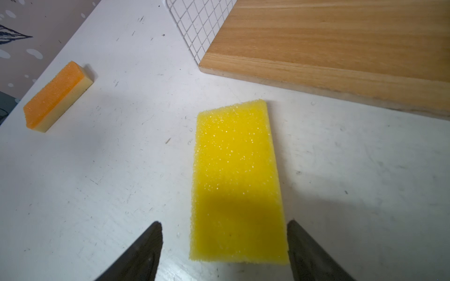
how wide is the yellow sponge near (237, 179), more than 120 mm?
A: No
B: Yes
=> A
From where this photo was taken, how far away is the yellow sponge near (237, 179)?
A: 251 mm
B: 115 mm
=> B
